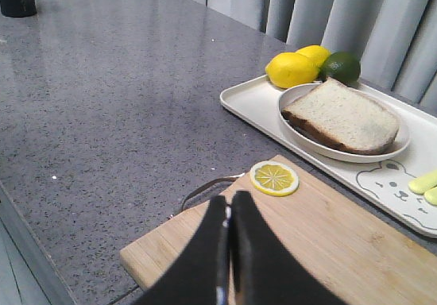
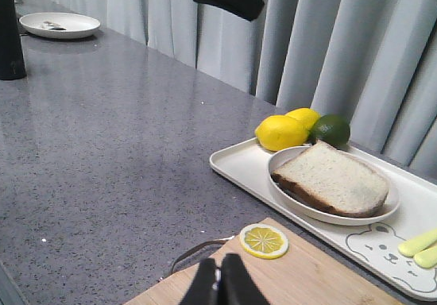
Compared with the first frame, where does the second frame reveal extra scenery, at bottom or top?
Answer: Top.
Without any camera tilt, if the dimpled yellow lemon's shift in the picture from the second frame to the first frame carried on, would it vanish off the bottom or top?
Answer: Top.
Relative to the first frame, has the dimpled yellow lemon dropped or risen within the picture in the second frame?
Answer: Dropped.
